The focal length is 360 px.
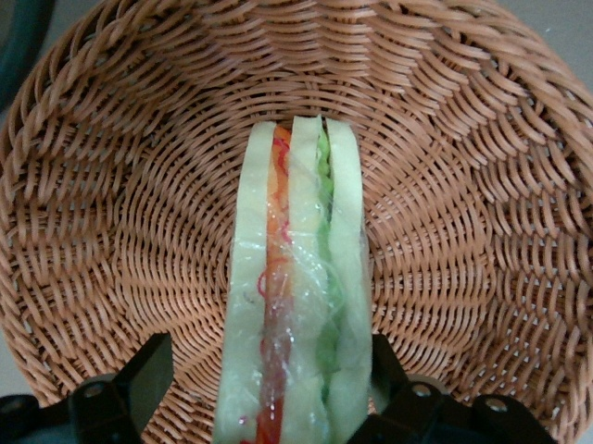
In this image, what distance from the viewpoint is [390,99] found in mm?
174

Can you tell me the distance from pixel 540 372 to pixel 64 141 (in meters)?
0.252

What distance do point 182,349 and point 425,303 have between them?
15.0cm

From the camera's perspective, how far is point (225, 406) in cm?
12.3

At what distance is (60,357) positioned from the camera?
0.198m

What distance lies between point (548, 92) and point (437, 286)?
10.7cm

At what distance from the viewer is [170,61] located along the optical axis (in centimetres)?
16.1

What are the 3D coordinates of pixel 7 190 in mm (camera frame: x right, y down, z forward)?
(-131, -17, 161)

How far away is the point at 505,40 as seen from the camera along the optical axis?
0.411 ft

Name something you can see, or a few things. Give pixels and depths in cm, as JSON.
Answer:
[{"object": "sandwich", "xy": [296, 305], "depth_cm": 12.7}]

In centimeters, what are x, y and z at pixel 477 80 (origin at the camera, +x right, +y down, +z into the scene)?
(7.1, -5.8, 14.1)

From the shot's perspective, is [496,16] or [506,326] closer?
[496,16]

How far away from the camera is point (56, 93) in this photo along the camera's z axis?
0.485ft

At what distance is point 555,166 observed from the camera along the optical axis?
14.5cm

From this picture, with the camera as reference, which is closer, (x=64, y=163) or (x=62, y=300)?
(x=64, y=163)

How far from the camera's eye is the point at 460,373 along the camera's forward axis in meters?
0.206

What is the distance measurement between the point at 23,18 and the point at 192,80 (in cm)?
10.6
